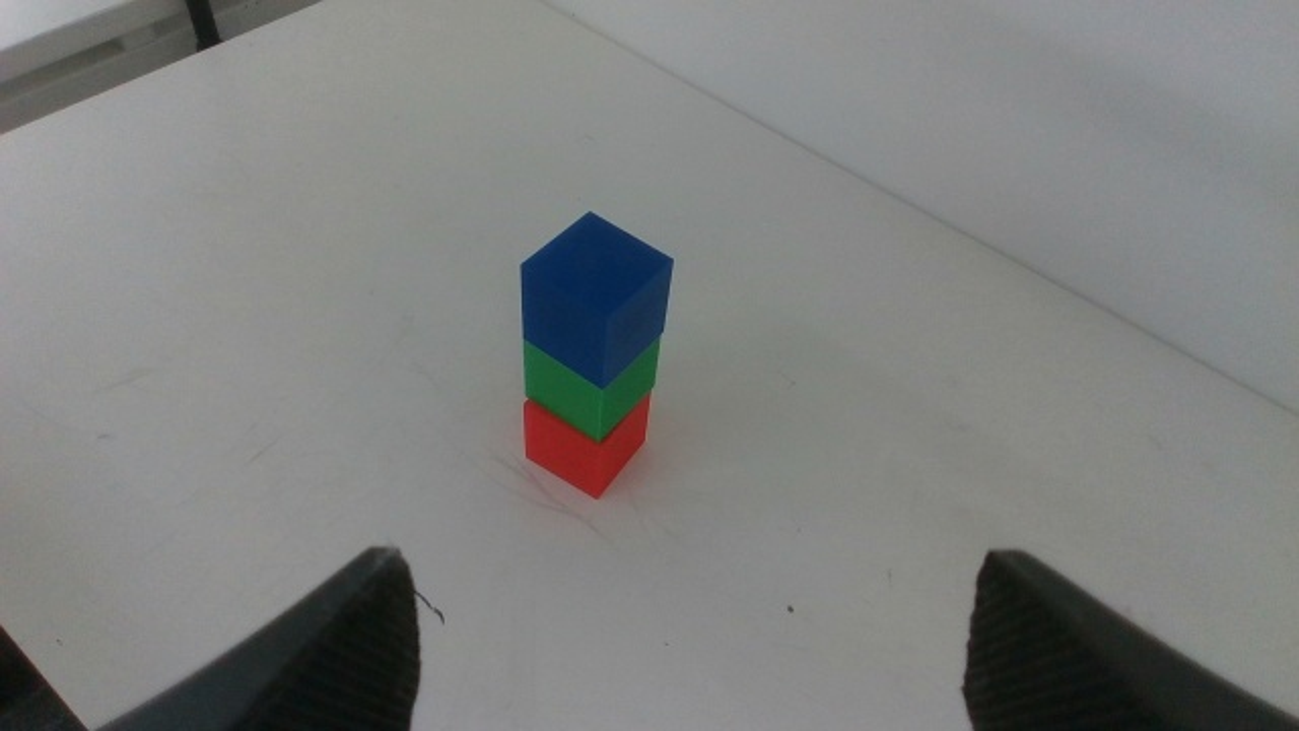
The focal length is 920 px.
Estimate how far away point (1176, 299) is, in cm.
62.6
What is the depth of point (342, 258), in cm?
62.0
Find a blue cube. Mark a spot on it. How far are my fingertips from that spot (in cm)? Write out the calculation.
Where the fingertips would meet: at (700, 608), depth ≈ 11.9 cm
Blue cube: at (597, 275), depth ≈ 41.4 cm
Forward = object depth − fingertip depth = 41.4 − 11.9 = 29.5 cm
Right of the fingertips ≈ -3.0 cm
Down from the fingertips ≈ -7.1 cm
Distance = √(forward² + right² + down²) = √(29.5² + (-3.0)² + (-7.1)²) = 30.5 cm
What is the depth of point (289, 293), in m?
0.598
